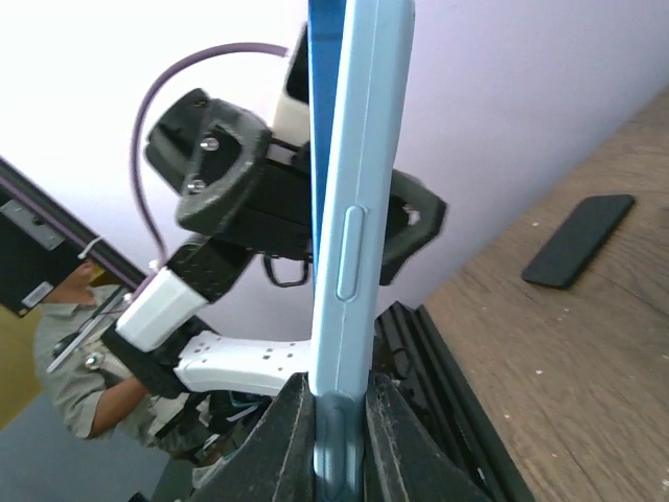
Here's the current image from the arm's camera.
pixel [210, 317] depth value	75.8cm
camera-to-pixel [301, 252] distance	22.8cm
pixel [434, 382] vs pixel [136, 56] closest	pixel [434, 382]
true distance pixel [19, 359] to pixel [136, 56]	314.6cm
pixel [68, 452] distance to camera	281.1cm
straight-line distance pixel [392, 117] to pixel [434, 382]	49.3cm
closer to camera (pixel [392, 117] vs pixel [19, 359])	pixel [392, 117]
